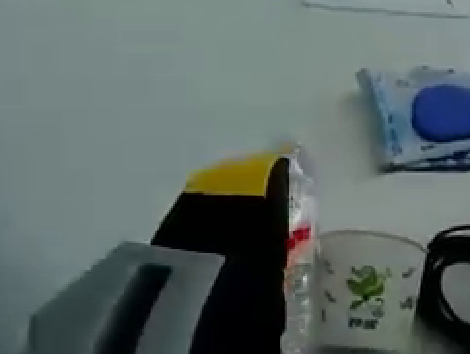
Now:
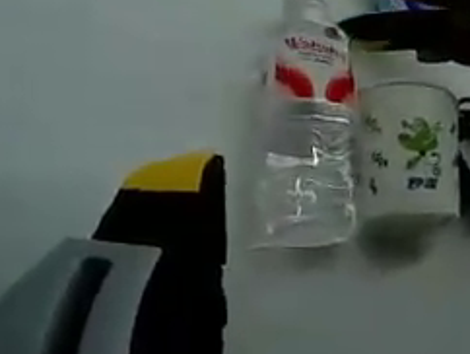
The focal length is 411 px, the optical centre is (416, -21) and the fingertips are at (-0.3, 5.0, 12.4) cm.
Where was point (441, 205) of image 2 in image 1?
[382, 342]
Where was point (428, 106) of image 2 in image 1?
[378, 255]
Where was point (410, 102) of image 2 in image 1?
[362, 251]
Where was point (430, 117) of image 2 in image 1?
[379, 266]
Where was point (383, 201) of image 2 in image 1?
[328, 334]
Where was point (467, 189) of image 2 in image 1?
[437, 321]
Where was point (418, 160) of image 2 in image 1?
[361, 303]
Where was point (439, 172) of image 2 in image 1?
[381, 314]
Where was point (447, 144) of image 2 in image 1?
[397, 289]
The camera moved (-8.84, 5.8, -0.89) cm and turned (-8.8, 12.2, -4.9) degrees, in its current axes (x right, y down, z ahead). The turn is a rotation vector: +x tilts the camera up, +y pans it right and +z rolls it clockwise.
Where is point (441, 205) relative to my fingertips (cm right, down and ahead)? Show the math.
Match in image 1: (382, 342)
Lens distortion: too large to triangulate
Estimated depth ~ 19.4 cm
Right of the camera ~ 1.3 cm
Down from the camera ~ 12.0 cm
From the fingertips = (right, down, depth) - fingertips = (1.3, 12.0, 19.4) - (-0.3, 5.0, 12.4) = (1.6, 7.0, 7.0) cm
If I closed now, would that point be between the fingertips? no
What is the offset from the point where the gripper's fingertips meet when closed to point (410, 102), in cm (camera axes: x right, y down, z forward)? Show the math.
Match in image 1: (362, 251)
Lens distortion: too large to triangulate
Estimated depth ~ 23.0 cm
Right of the camera ~ -0.4 cm
Down from the camera ~ 7.1 cm
From the fingertips = (right, down, depth) - fingertips = (-0.4, 7.1, 23.0) - (-0.3, 5.0, 12.4) = (-0.1, 2.1, 10.6) cm
If I closed now, would that point be between the fingertips? no
